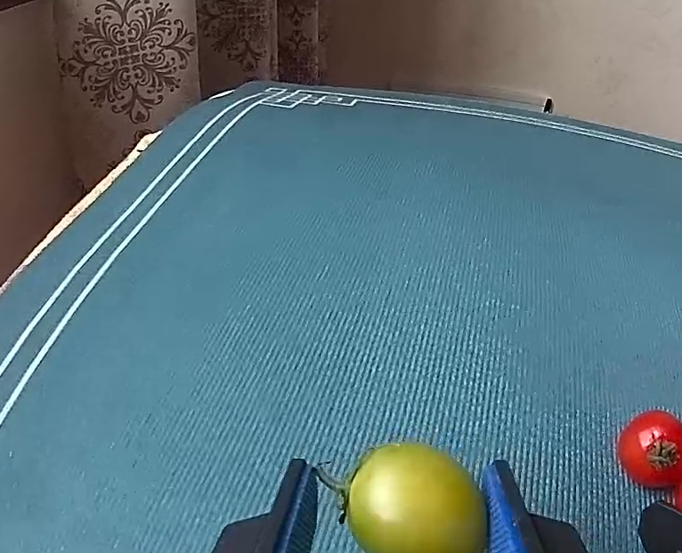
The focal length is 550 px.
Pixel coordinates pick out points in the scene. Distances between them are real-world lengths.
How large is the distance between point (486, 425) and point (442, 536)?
0.094 meters

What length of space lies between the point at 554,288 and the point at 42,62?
0.531 m

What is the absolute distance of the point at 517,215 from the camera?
302 mm

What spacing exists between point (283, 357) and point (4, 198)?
16.62 inches

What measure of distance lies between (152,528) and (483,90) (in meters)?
1.395

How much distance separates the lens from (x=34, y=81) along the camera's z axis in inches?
18.84

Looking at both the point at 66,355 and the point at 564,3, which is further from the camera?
the point at 564,3

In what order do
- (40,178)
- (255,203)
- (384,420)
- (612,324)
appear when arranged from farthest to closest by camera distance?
(40,178), (255,203), (612,324), (384,420)

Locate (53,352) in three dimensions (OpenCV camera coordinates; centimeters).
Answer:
(-12.4, 2.9, 21.1)

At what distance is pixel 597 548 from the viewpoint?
14.7cm

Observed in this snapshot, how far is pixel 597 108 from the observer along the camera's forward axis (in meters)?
1.302

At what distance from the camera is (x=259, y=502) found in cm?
16.3

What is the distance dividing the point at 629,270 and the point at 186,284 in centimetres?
22.6

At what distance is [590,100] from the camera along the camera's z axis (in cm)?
129.5

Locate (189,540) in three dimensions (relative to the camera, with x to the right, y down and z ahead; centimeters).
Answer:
(-4.9, 8.0, 15.1)

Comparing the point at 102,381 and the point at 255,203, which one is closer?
the point at 102,381

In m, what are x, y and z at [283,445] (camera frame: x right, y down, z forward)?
(-0.020, 0.057, 0.181)

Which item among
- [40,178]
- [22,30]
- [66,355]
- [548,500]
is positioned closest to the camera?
[548,500]

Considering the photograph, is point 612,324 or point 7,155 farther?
point 7,155

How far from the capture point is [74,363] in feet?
0.679

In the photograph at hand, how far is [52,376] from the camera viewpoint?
20.1cm

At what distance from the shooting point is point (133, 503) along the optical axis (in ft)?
0.525

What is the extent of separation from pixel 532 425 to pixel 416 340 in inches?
2.32
